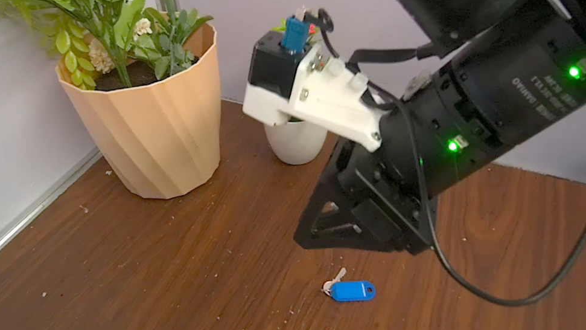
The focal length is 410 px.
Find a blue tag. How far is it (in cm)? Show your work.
Position in the image: (346, 291)
Edge pixels: (330, 291), (374, 291)
Span in the image = 374 - 330 = 44 px
Actual span ~ 4.8 cm
Depth = focal length * actual span / span in the image = 410 * 4.8 / 44 = 44.7 cm
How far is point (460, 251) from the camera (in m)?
0.47
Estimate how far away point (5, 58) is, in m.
0.51
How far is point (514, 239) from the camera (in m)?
0.47
